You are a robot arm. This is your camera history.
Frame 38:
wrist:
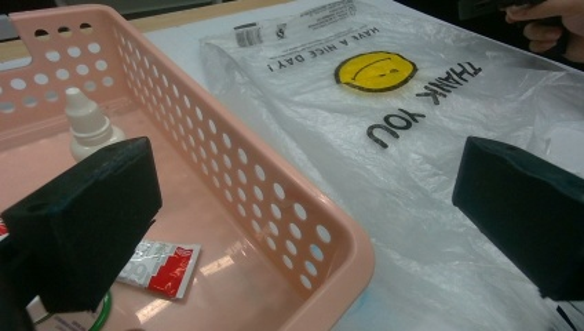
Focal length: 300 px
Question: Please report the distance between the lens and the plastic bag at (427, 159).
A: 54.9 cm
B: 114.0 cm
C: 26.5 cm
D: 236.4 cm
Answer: C

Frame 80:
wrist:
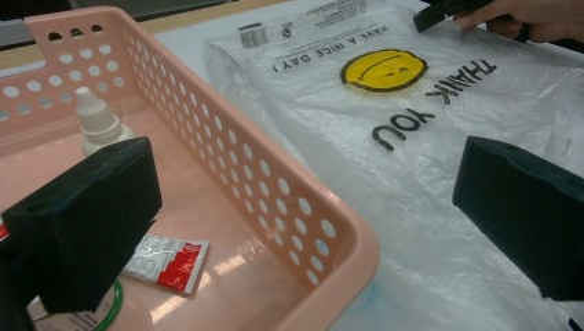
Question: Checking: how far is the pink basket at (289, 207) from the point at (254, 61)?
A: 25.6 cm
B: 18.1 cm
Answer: A

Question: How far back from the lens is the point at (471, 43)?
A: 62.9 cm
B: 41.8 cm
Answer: B

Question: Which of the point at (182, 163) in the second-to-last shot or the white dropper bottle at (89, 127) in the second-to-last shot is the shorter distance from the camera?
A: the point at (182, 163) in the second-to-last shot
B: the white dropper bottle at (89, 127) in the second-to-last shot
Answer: B

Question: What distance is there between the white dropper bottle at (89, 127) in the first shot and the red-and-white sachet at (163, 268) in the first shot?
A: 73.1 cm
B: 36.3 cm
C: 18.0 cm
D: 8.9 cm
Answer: D

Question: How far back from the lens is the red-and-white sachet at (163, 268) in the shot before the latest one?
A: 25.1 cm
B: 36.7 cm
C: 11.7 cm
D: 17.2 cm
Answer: D

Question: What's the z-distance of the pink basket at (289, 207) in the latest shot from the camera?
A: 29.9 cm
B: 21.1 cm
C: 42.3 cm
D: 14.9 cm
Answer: D

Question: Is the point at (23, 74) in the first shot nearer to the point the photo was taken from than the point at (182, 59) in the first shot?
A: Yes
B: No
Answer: A

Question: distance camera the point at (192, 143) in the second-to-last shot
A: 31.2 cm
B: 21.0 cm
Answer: B

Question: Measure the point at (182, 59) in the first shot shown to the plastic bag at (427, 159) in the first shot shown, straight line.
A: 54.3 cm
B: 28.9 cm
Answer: B

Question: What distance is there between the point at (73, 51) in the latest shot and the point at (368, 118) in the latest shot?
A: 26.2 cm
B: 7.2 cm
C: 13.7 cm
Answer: A

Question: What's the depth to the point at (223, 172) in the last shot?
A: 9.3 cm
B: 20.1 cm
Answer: B

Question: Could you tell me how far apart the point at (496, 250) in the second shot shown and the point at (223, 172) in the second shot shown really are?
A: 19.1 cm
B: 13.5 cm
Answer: A

